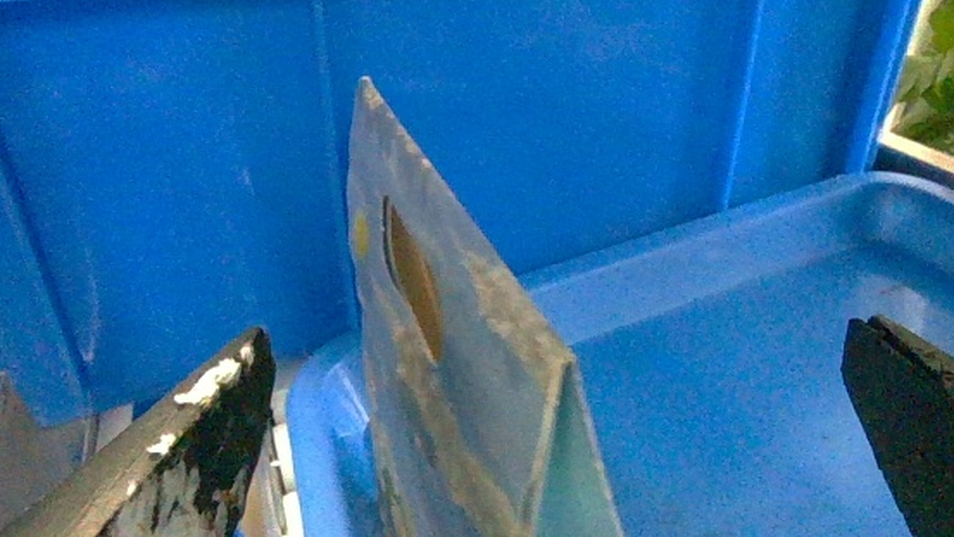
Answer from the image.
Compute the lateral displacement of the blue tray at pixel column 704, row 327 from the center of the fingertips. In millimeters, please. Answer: Right 87 mm
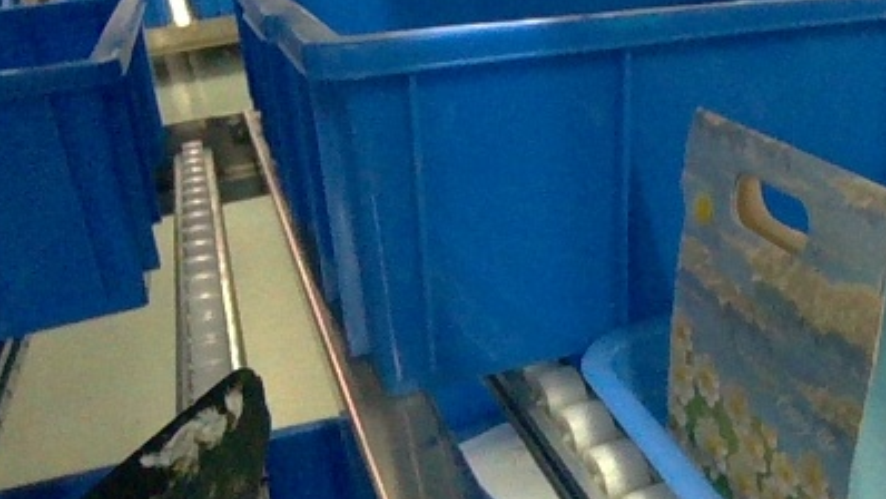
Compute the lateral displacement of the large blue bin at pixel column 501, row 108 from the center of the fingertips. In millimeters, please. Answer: Left 35 mm
